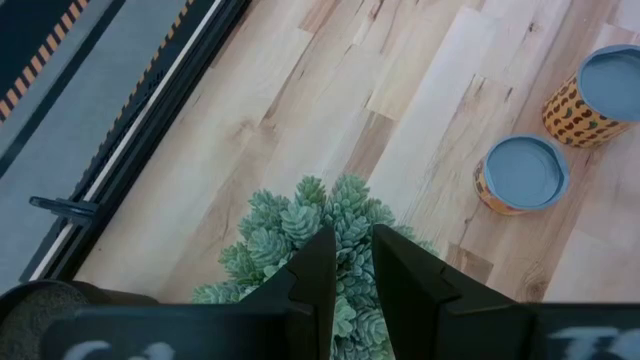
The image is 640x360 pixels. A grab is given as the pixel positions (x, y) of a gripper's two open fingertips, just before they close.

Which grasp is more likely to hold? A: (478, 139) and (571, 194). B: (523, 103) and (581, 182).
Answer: A

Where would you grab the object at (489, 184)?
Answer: [[480, 142], [547, 220]]

